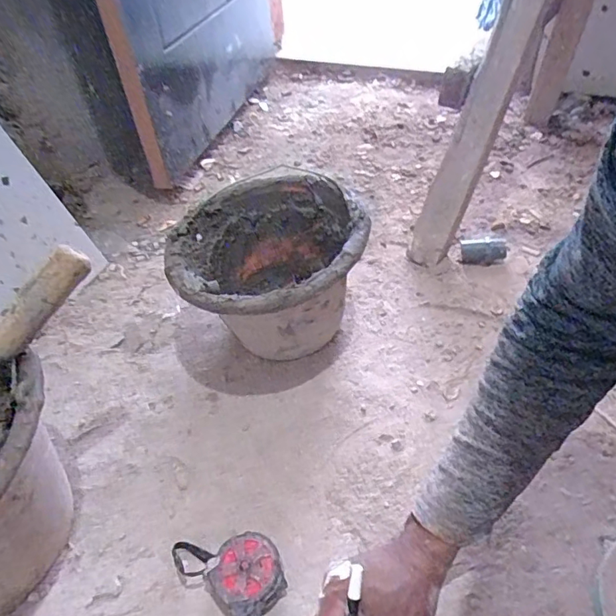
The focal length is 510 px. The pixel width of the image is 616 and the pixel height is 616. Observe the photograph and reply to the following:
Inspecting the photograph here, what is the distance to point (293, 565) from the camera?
496mm

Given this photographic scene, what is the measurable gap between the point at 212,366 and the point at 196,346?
4.8 cm

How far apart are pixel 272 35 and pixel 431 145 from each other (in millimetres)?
828

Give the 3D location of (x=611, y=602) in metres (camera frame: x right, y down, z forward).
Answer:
(0.262, 0.254, 0.436)

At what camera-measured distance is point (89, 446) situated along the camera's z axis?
622 mm

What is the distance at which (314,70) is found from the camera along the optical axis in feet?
5.035

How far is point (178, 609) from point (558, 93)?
120.3 cm

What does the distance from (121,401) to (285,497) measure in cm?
26.6

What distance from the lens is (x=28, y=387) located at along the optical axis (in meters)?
0.429

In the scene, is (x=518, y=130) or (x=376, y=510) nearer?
(x=376, y=510)

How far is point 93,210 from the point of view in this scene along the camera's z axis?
1.035 metres

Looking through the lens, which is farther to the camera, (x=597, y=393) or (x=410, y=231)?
(x=410, y=231)

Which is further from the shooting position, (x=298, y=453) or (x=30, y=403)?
(x=298, y=453)

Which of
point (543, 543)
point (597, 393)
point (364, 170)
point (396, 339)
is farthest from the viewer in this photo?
point (364, 170)

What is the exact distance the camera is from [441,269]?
31.39 inches

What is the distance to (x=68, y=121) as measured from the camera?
3.263 feet

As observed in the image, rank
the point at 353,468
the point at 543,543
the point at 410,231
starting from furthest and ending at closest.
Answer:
the point at 410,231 → the point at 353,468 → the point at 543,543

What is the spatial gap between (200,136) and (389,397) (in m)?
0.792

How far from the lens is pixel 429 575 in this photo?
1.293 ft

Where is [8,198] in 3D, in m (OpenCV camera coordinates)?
(-0.444, -0.162, 0.748)

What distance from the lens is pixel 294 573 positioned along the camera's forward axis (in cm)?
49.0

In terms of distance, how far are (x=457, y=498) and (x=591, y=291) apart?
7.54 inches

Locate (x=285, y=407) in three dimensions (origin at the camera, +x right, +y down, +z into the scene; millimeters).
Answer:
(-29, 124, 629)
